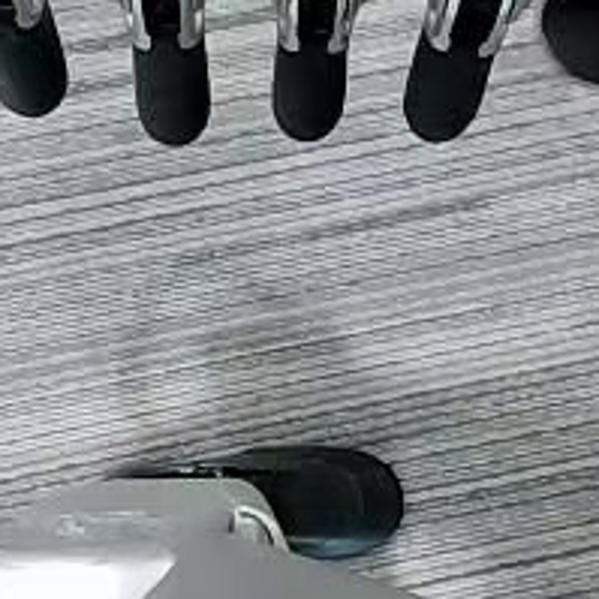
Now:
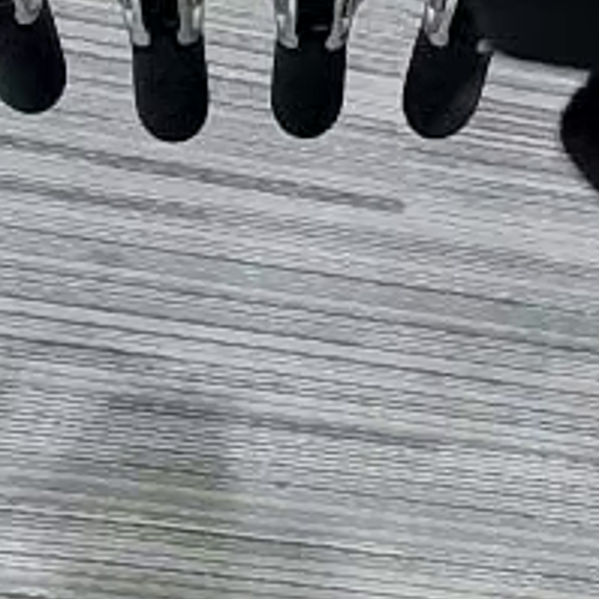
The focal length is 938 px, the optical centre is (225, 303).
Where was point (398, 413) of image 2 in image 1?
[441, 182]
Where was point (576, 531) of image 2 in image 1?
out of view
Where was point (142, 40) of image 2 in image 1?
on the gripper
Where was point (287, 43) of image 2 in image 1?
on the gripper
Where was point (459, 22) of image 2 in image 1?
on the gripper
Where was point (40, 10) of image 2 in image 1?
on the gripper
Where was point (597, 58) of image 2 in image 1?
on the gripper
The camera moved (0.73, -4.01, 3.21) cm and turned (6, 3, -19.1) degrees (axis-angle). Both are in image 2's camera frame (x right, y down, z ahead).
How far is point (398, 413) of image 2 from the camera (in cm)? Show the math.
Match in image 1: (441, 182)
Lens distortion: small
With the camera's turn undone = (441, 182) rotated by (-6, -3, 19.1) degrees = (401, 348)
Shift in y = 348 - 413 = -65 px
Pixels from centre = 348 - 303 = 45 px
Depth = (focal length * move down - pixels from centre * move ahead) / shift = (938 * (-4.01) - 45 * 3.21) / (-65) = (-3761.38 - 144.45) / (-65) = -3905.83 / (-65) = 60.1 cm
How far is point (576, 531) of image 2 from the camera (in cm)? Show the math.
Match in image 1: out of view, so can't triangulate
Depth ~ 58.3 cm
